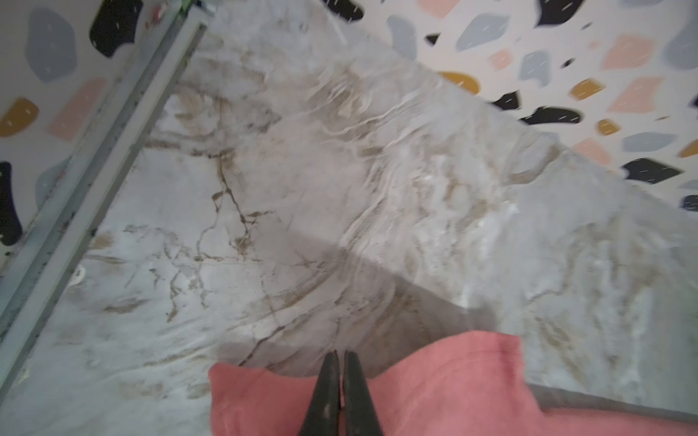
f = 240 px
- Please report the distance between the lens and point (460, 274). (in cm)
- The estimated depth of point (460, 274) from the camera is 20.3 cm.
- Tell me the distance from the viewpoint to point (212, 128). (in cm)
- From where the picture was taken, point (212, 128) is about 17.0 cm away.
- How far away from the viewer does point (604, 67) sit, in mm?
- Measured from the camera, point (604, 67) is 208 mm away.
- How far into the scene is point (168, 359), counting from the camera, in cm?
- The camera is separated from point (168, 359) by 14.4 cm.
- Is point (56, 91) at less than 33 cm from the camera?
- yes
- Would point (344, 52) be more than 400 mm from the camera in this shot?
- no
